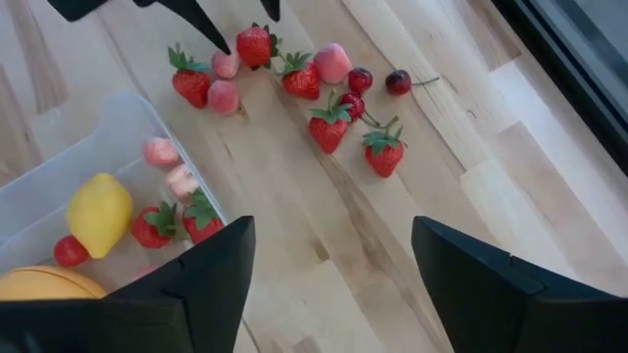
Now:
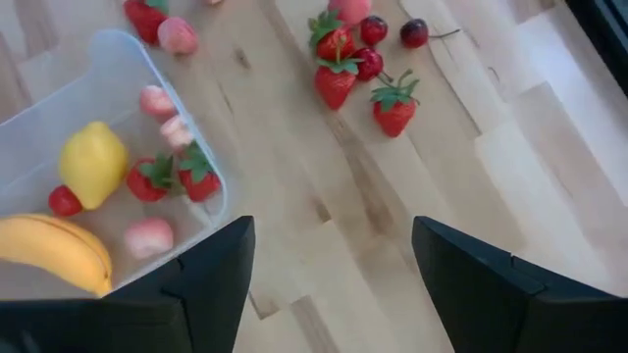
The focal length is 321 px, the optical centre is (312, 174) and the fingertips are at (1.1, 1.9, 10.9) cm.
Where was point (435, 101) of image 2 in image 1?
[421, 142]
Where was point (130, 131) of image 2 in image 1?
[135, 182]
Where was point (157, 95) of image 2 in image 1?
[161, 147]
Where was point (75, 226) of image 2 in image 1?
[80, 276]
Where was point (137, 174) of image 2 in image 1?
[143, 222]
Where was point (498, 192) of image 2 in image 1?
[486, 224]
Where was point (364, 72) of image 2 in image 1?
[351, 115]
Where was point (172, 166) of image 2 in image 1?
[175, 213]
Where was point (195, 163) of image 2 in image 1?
[199, 209]
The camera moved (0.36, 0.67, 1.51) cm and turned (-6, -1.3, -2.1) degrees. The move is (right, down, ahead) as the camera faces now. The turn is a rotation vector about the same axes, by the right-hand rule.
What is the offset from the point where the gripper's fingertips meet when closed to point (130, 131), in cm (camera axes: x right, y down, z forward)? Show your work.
In image 1: (135, 182)
Lens distortion: small, but the shift is too small to rely on once the turn is undone
Depth by eye ≈ 26.3 cm
Right of the camera ≈ -15.1 cm
Down from the camera ≈ -3.6 cm
Offset = (right, down, depth) - fingertips = (-15.1, -3.6, 26.3) - (1.1, 1.9, 10.9) = (-16.2, -5.5, 15.4) cm
If I closed now, would that point be between the fingertips? no
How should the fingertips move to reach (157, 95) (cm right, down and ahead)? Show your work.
In image 1: (161, 147)
Lens distortion: small
Corrected for the turn = (161, 147) rotated by (6, 1.3, 2.1) degrees = (169, 108)
Shift in y = 108 - 95 = 13 px
Pixels from centre = 108 - 174 = -66 px
Depth = (focal length * move down - pixels from centre * move ahead) / shift = (321 * 0.67 - (-66) * 1.51) / 13 = (215.07 - (-99.66)) / 13 = 314.73 / 13 = 24.2 cm
Right of the camera = (x - centre x) * depth / focal length = (157 - 312) * 24.2 / 321 = -11.7 cm
Down from the camera = (y - centre y) * depth / focal length = (95 - 174) * 24.2 / 321 = -6.0 cm
Offset = (right, down, depth) - fingertips = (-11.7, -6.0, 24.2) - (1.1, 1.9, 10.9) = (-12.8, -7.9, 13.3) cm
If I closed now, would that point be between the fingertips? no
